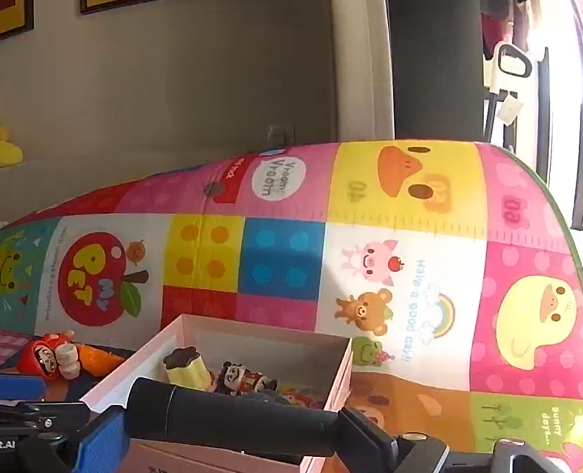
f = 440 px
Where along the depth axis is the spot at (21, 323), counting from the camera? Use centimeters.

56.6 centimeters

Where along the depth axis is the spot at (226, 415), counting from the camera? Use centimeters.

12.6 centimeters

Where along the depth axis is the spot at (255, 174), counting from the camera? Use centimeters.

59.7 centimeters

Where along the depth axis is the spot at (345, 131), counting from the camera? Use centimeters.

76.1 centimeters

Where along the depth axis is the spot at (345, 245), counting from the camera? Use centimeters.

53.6 centimeters

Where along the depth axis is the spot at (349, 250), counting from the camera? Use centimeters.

53.4 centimeters

